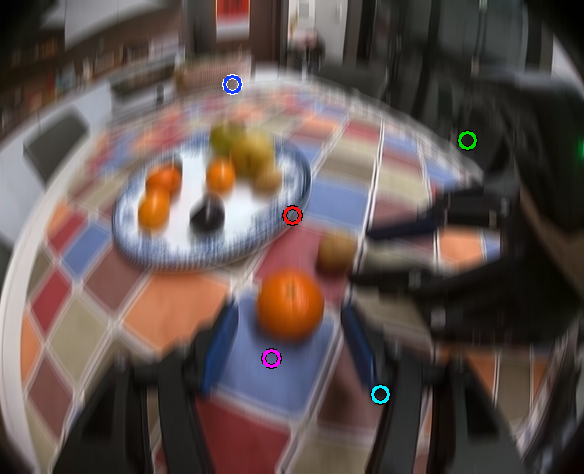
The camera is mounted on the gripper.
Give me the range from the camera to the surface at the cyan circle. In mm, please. 61
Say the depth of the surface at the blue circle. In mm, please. 589
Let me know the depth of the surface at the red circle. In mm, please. 178
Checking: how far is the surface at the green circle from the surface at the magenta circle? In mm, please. 1440
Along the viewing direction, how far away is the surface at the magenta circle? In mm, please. 123
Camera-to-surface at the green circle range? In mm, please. 868
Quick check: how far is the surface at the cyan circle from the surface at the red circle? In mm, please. 143
